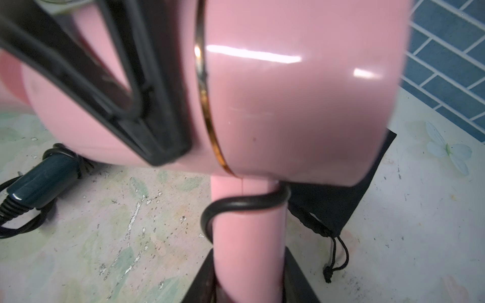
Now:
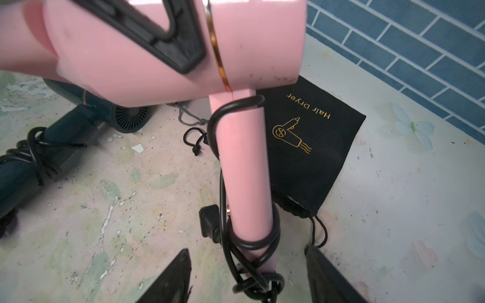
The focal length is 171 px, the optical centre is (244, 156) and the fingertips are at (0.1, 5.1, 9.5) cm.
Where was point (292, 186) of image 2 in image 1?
[315, 203]
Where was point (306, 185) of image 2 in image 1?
[330, 203]
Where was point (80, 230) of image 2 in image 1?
[110, 224]
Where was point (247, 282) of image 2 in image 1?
out of view
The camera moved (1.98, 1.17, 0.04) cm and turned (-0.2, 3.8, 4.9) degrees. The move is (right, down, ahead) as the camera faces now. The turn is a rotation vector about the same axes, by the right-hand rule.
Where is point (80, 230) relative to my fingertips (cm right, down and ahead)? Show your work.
Match in image 1: (110, 224)
Lens distortion: small
With the camera's turn undone = (110, 224) rotated by (0.2, -3.8, -4.9) degrees = (98, 239)
Disparity in x = 98 - 80 = 18 px
Pixels from centre = 98 - 244 = -146 px
Depth = (focal length × move right - pixels from centre × move ahead) / disparity = (171 × 1.98 - (-146) × 0.04) / 18 = (338.58 - (-5.84)) / 18 = 344.42 / 18 = 19.1 cm
Right of the camera ≈ -18.4 cm
Down from the camera ≈ 7.7 cm
Offset = (right, down, depth) - fingertips = (-18.4, 7.7, 19.1) - (0.1, 5.1, 9.5) = (-18.5, 2.6, 9.6) cm
Between the fingers? no
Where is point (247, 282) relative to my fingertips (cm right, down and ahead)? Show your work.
Match in image 1: out of view, so can't triangulate
Depth ≈ 13.2 cm
Right of the camera ≈ 0.2 cm
Down from the camera ≈ 9.1 cm
Offset = (right, down, depth) - fingertips = (0.2, 9.1, 13.2) - (0.1, 5.1, 9.5) = (0.1, 4.0, 3.7) cm
Between the fingers? no
